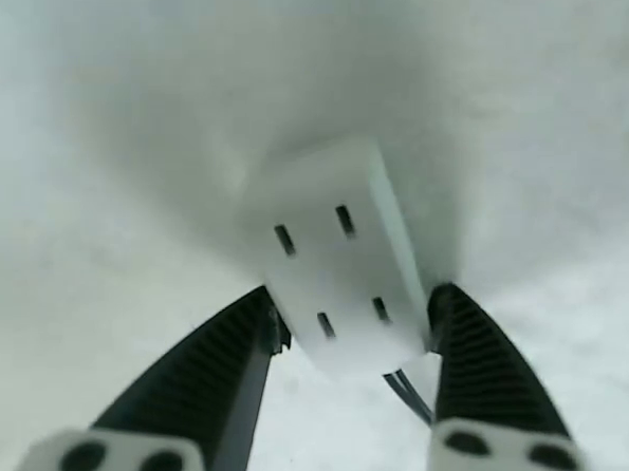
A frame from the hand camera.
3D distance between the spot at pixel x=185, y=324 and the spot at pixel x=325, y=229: 2 inches.
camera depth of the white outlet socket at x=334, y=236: 4 inches.
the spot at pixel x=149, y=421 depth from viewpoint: 3 inches.
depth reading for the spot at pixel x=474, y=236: 4 inches.
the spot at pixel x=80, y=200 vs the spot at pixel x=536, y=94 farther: The spot at pixel x=80, y=200.
